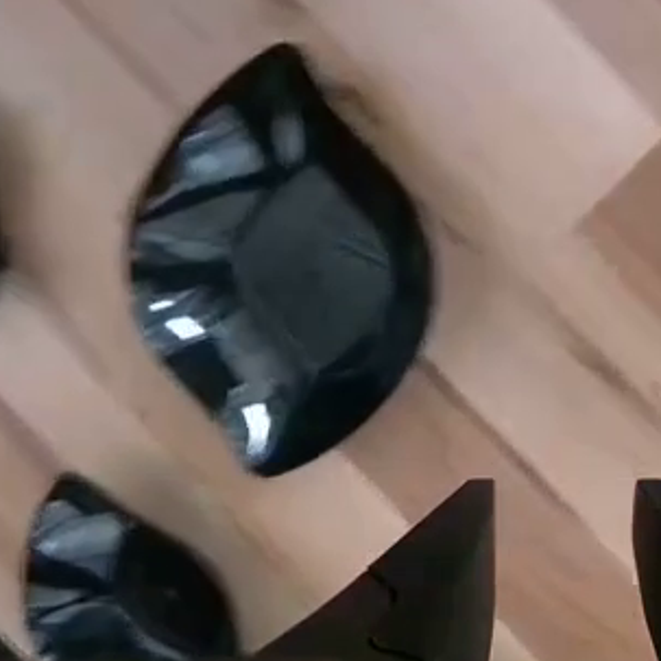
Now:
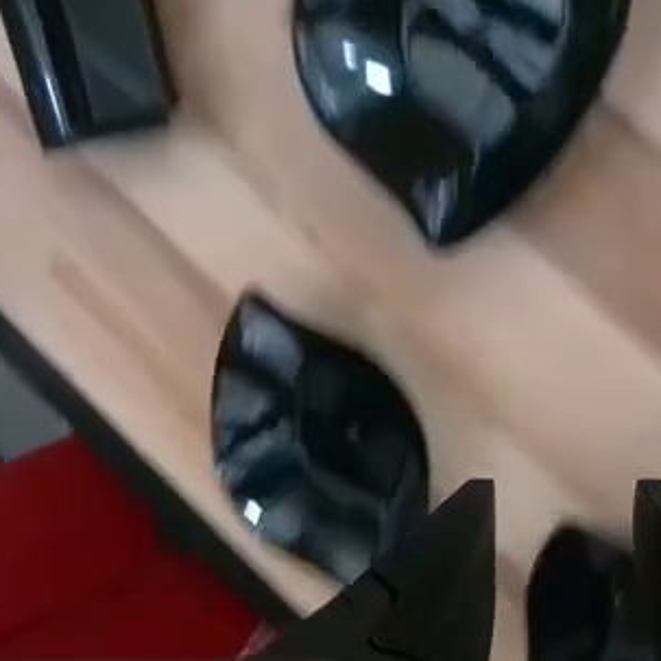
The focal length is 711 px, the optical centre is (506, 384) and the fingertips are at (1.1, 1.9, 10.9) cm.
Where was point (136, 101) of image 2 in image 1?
out of view
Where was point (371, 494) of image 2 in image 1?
[181, 653]
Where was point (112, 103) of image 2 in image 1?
out of view
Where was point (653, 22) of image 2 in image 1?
[465, 303]
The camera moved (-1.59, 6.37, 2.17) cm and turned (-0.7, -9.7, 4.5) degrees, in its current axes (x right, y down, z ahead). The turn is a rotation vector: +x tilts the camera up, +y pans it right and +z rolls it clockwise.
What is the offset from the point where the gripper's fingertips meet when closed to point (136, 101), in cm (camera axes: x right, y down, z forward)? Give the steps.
In image 1: out of view, so can't triangulate
Depth ≈ 22.8 cm
Right of the camera ≈ -12.0 cm
Down from the camera ≈ -9.2 cm
From the fingertips = (right, down, depth) - fingertips = (-12.0, -9.2, 22.8) - (1.1, 1.9, 10.9) = (-13.1, -11.1, 11.9) cm
Between the fingers? no
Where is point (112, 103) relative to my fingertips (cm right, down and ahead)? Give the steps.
In image 1: out of view, so can't triangulate
Depth ≈ 23.3 cm
Right of the camera ≈ -13.1 cm
Down from the camera ≈ -9.3 cm
From the fingertips = (right, down, depth) - fingertips = (-13.1, -9.3, 23.3) - (1.1, 1.9, 10.9) = (-14.2, -11.2, 12.4) cm
Between the fingers? no
